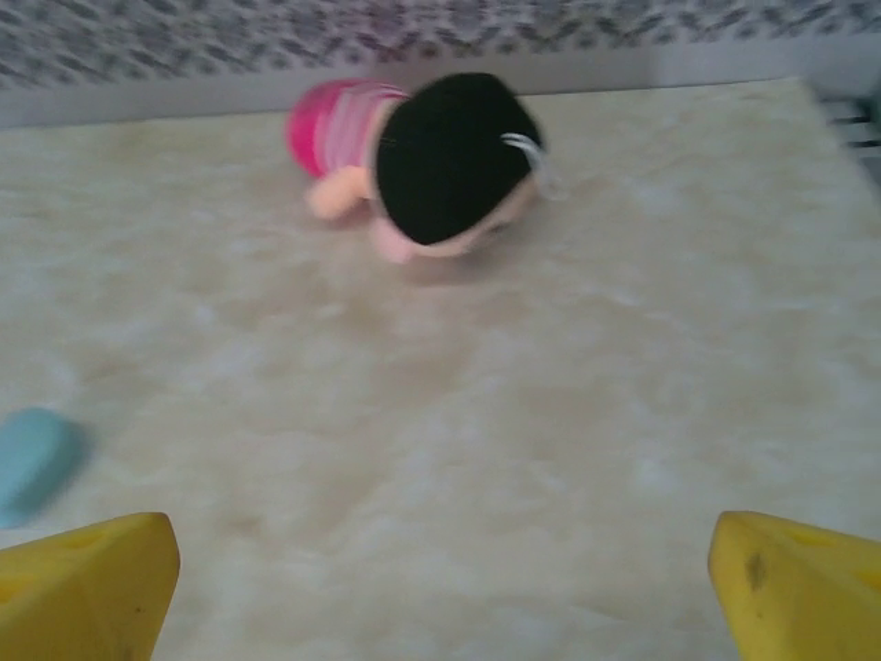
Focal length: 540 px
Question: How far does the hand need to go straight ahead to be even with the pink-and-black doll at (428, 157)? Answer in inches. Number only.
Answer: 9.4

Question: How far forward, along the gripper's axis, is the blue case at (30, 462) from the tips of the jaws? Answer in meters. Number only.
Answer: 0.140

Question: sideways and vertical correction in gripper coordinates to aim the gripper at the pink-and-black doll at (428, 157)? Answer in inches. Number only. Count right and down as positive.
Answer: [-0.2, -1.2]

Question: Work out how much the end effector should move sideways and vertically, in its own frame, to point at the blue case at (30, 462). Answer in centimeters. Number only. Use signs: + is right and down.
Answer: [-19.9, 9.6]

